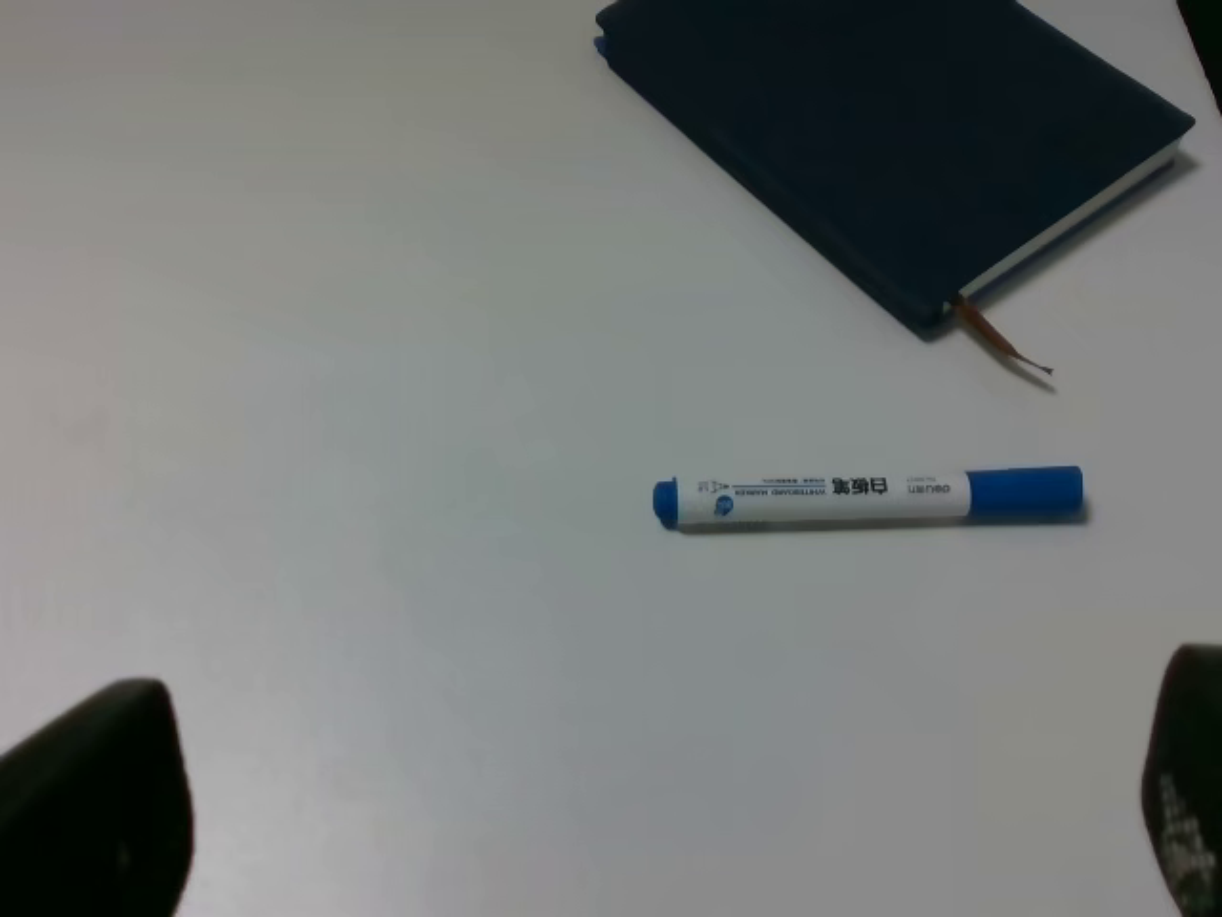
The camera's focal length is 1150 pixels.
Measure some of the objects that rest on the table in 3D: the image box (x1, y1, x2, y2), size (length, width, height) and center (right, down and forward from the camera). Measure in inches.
blue whiteboard marker: [653, 466, 1085, 529]; [5.5, 0.5, 0.6]; [3.4, 0.6, 15.2] in

